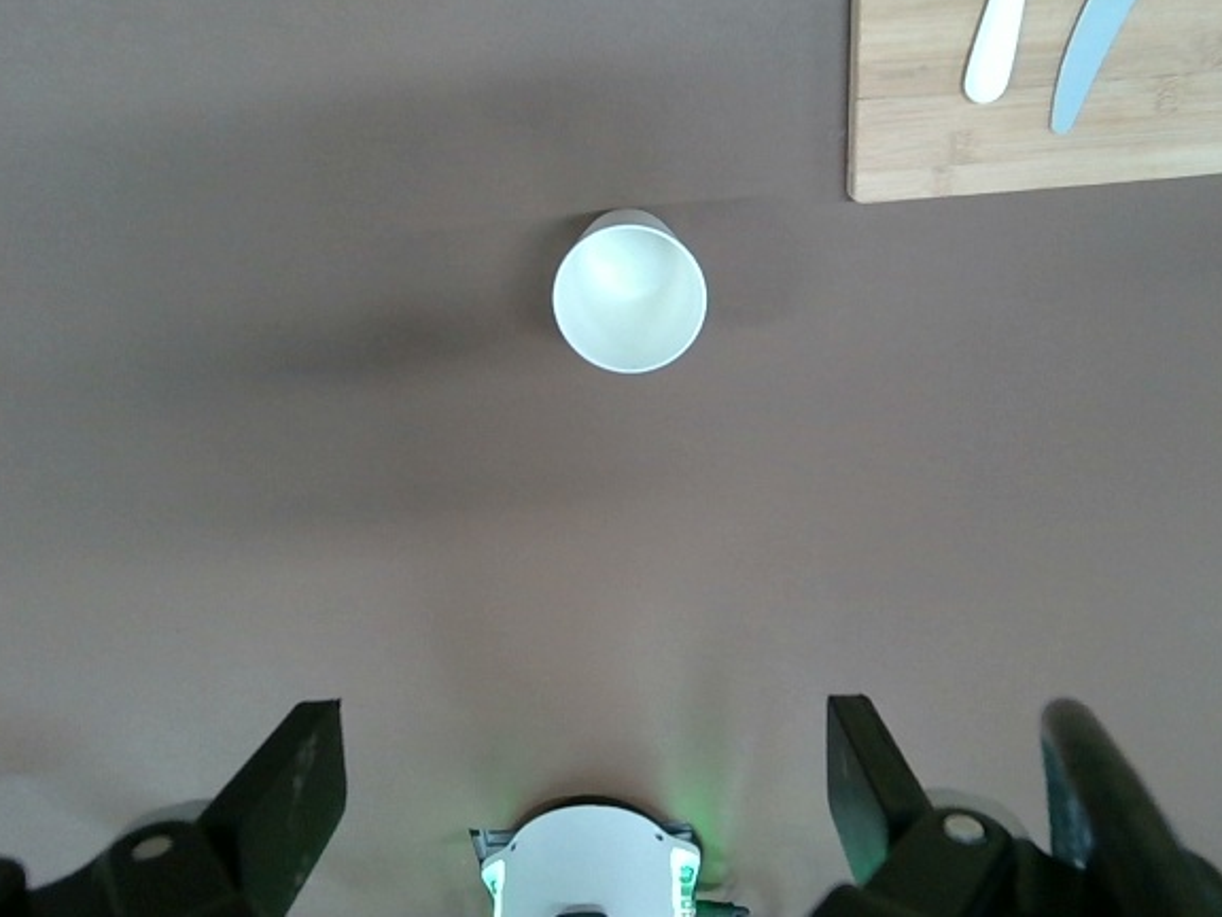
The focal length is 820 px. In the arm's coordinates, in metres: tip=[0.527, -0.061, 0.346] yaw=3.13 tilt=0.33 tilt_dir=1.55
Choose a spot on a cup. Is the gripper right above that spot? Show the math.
Cup: at (631, 300)
Going straight down, the gripper lands at: (614, 255)
Offset right in the picture ~ 0.008 m
Offset up in the picture ~ -0.025 m
Picture right, in the arm's axes = (cos(yaw), sin(yaw)) = (cos(3.13), sin(3.13)) = (-1.000, 0.012)
Picture up, in the arm's axes = (-sin(yaw), cos(yaw)) = (-0.012, -1.000)
Move = offset right * picture right + offset up * picture up = 0.008 * (-1.000, 0.012) + (-0.025) * (-0.012, -1.000) = (-0.008, 0.025) m
Target = tip + move = (0.527, -0.061) + (-0.008, 0.025) = (0.519, -0.036) m
Distance to move = sqrt((-0.008)**2 + 0.025**2) = 0.026 m
Lined up (within 0.02 m)? 0.026 >= 0.02, so no
